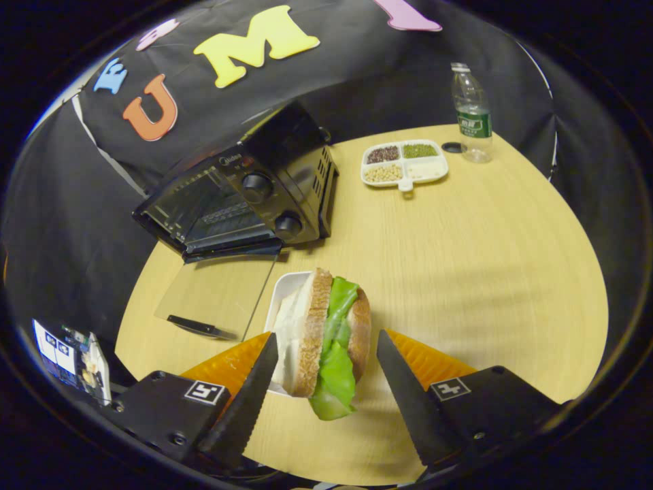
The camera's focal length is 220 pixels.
[INFO] camera-to-spot at <169, 250> distance: 59.0 centimetres
[INFO] depth order the spot at <455, 286> vs the spot at <477, 139> - farther: The spot at <477, 139>
[INFO] the spot at <237, 293> compared to the spot at <361, 164>, nearer: The spot at <237, 293>
